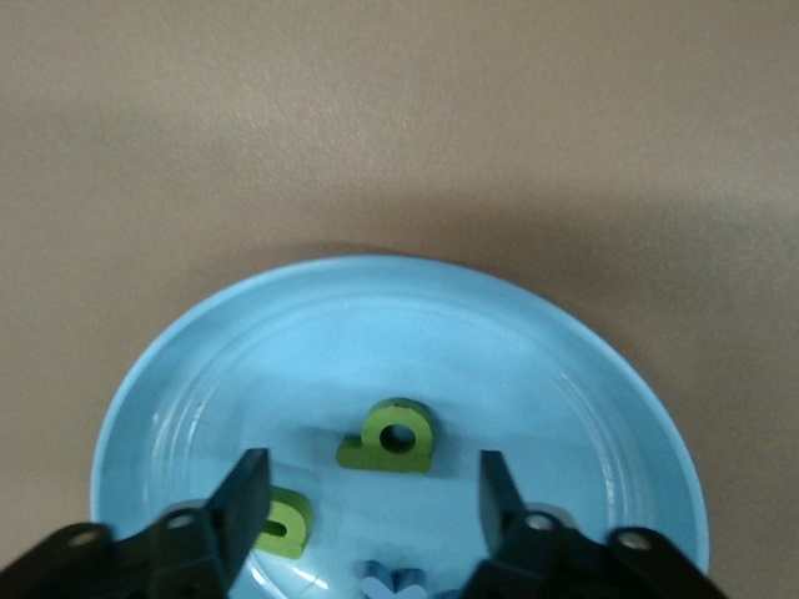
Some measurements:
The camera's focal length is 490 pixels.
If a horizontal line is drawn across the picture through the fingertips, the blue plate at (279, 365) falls above it.
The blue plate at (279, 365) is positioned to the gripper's left.
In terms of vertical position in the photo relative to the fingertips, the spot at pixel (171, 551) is further down.
